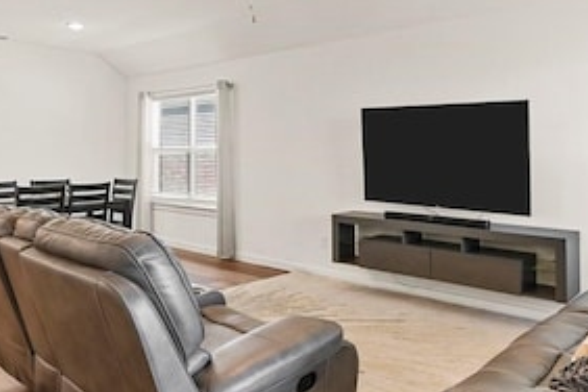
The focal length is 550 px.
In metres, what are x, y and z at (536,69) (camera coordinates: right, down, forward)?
(1.77, -0.93, 3.98)

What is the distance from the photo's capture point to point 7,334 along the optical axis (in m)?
2.64

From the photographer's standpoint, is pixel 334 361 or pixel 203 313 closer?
pixel 334 361

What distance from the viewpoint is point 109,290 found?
63.0 inches

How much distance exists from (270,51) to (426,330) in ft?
10.7

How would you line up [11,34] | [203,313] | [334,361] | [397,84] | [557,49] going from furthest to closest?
[11,34] → [397,84] → [557,49] → [203,313] → [334,361]

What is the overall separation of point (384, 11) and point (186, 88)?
10.2ft

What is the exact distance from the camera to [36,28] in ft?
18.6

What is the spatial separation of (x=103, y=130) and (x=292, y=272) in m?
3.56

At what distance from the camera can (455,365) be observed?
3.26 m

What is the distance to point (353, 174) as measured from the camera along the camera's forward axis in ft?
16.8

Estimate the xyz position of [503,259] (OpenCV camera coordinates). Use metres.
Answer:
(1.42, 0.42, 3.82)

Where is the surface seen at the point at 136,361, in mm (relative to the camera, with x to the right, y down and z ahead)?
(-459, 476, 1639)

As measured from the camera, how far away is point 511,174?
13.1 ft

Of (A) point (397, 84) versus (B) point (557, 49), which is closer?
(B) point (557, 49)

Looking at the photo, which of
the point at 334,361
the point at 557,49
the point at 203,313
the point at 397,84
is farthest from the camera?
the point at 397,84

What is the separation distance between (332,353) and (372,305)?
8.05 ft

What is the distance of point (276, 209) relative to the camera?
5852 mm

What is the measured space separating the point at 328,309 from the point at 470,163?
5.11 ft

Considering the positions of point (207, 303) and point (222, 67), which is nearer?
point (207, 303)

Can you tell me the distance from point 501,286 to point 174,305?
9.03 ft

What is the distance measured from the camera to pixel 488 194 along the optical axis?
4125 mm

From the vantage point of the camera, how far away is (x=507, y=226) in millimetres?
4131
